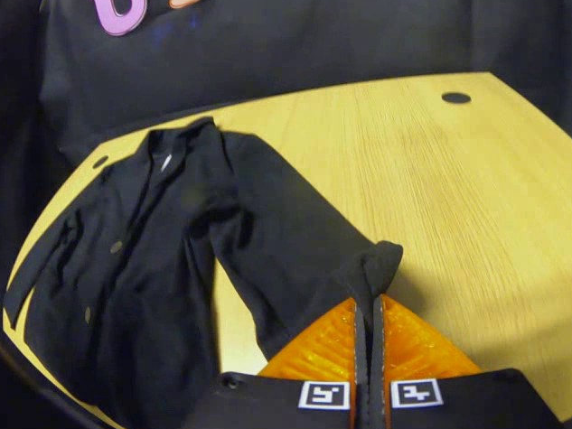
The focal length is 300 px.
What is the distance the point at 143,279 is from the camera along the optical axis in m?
0.32

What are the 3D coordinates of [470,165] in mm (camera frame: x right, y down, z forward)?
(208, -64, 290)

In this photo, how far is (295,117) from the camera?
518mm

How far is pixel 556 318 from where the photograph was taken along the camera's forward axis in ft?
0.47

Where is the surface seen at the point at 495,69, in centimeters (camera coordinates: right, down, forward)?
(49.5, -42.0, 52.2)

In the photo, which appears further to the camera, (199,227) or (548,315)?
(199,227)

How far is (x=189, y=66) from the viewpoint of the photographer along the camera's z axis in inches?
29.63

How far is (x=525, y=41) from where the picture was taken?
43.0cm

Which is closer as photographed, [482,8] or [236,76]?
[482,8]

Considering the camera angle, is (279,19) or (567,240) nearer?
(567,240)

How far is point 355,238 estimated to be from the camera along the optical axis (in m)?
0.26

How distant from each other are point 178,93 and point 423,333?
96.2cm

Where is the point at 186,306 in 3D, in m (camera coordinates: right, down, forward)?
(-0.106, 0.103, 0.278)

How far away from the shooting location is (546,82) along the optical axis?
19.15 inches

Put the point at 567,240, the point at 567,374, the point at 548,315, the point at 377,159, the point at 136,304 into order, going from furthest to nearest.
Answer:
1. the point at 377,159
2. the point at 136,304
3. the point at 567,240
4. the point at 548,315
5. the point at 567,374

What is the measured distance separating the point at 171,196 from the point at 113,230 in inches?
4.73

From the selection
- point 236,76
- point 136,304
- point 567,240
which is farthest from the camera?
point 236,76

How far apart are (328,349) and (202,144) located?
494 millimetres

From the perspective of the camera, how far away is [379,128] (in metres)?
0.40

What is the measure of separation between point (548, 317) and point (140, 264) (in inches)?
16.89

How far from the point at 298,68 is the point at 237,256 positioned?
2.037ft

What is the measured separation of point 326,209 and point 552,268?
22.9cm

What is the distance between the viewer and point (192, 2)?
59.5 centimetres
